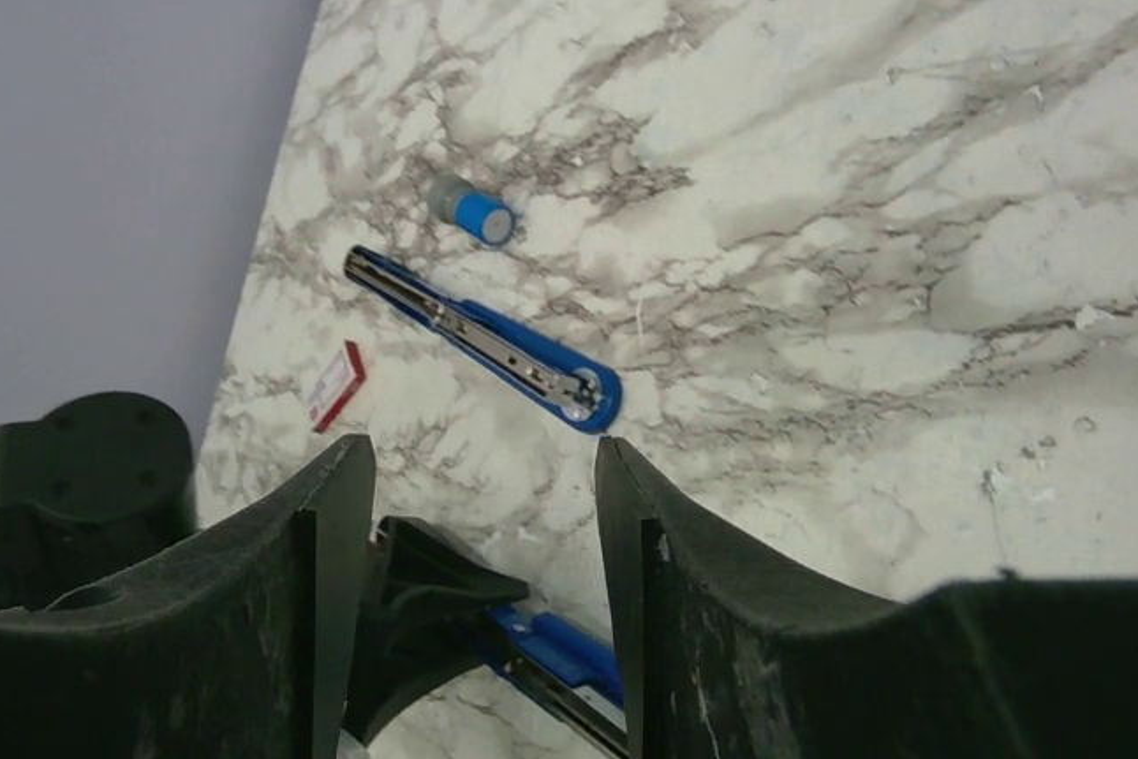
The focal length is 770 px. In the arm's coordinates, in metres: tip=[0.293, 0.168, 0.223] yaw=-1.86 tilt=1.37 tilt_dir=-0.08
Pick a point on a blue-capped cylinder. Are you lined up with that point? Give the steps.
Blue-capped cylinder: at (462, 205)
Spot straight below the gripper: (904, 559)
Error right in the picture ≈ -0.213 m
Error up in the picture ≈ 0.245 m
Picture right, in the arm's axes = (cos(yaw), sin(yaw)) = (cos(-1.86), sin(-1.86)) = (-0.285, -0.958)
Picture up, in the arm's axes = (-sin(yaw), cos(yaw)) = (0.958, -0.285)
Move = error right * picture right + error up * picture up = -0.213 * (-0.285, -0.958) + 0.245 * (0.958, -0.285) = (0.295, 0.134) m
New position = tip + move = (0.293, 0.168) + (0.295, 0.134) = (0.588, 0.302) m
Distance to move = sqrt(0.295^2 + 0.134^2) = 0.324 m
Lined up (within 0.02 m)? 0.324 >= 0.02, so no
